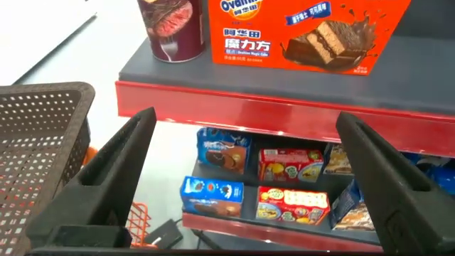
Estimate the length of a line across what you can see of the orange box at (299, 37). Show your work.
Real span ~ 17.1 cm
Edges: (210, 37), (389, 37)
Apparent span = 389 - 210 = 179 px
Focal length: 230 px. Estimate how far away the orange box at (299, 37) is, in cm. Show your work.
Depth = focal length * real span / apparent span = 230 * 17.1 / 179 = 22.0 cm
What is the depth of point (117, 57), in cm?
173.0
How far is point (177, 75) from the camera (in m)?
0.253
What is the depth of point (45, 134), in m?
0.362
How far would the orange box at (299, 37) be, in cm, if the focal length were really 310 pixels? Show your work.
Depth = focal length * real span / apparent span = 310 * 17.1 / 179 = 29.6 cm
